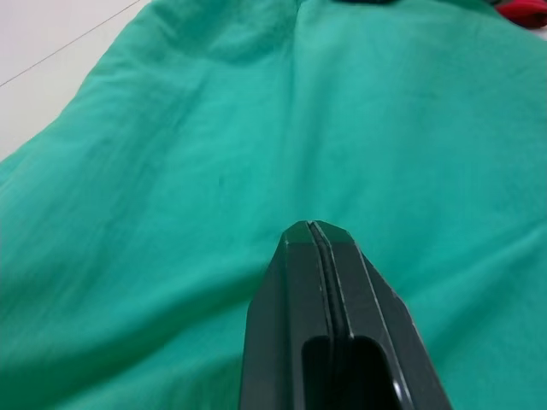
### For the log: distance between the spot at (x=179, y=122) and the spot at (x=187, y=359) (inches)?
3.4in

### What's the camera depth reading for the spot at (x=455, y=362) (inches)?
3.2in

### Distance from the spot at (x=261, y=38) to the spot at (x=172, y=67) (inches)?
1.8in

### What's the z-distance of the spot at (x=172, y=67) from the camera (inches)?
5.8in

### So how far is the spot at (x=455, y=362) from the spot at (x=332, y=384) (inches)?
1.6in

